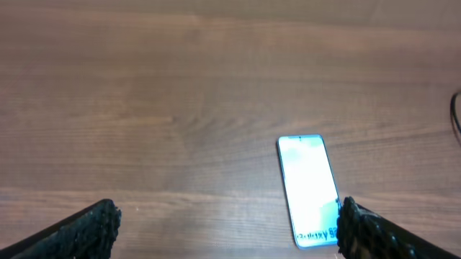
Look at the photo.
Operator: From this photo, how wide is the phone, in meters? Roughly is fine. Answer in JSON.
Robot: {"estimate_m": 0.08}
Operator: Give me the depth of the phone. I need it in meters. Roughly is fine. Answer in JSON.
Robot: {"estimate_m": 0.33}
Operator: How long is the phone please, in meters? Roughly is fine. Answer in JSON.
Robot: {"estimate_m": 0.16}
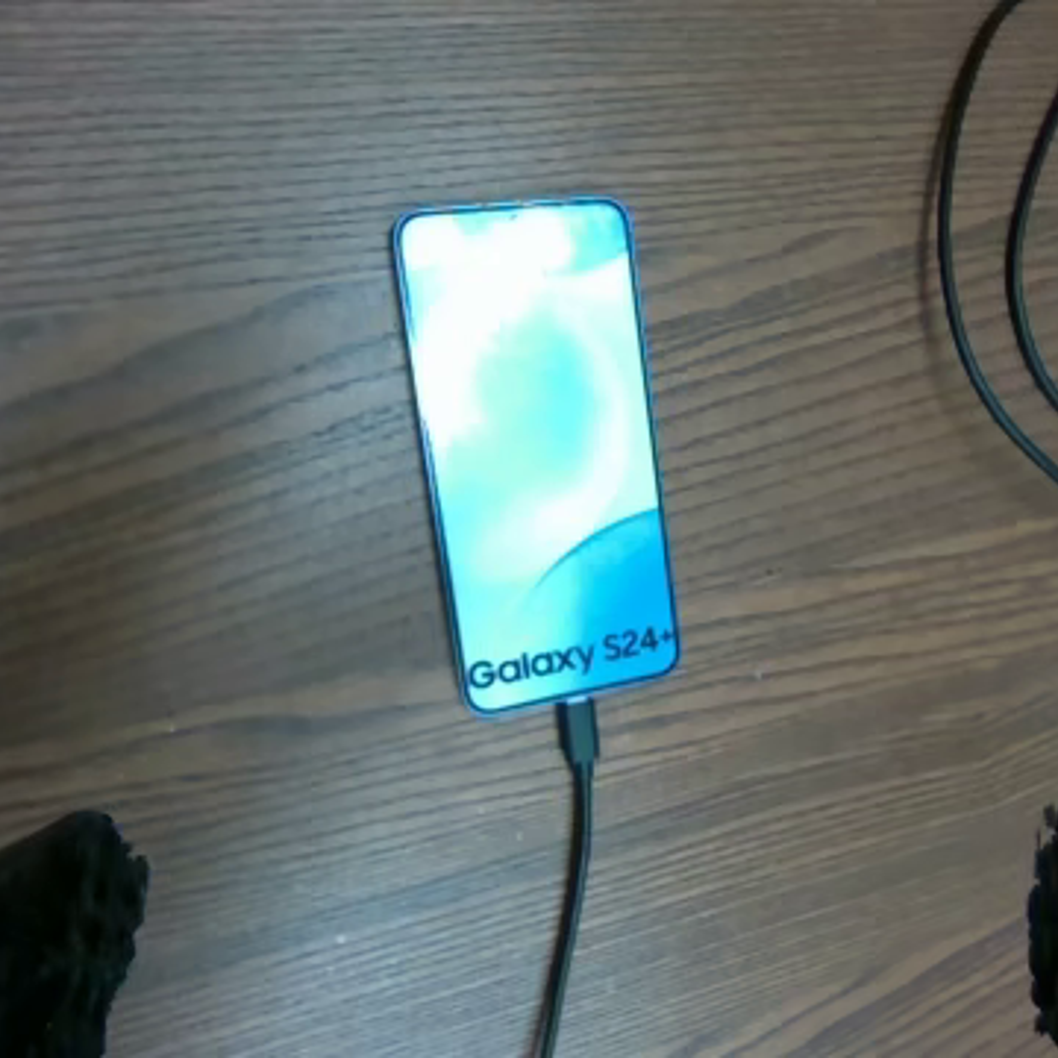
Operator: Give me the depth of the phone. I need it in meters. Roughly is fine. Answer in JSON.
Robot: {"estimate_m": 0.30}
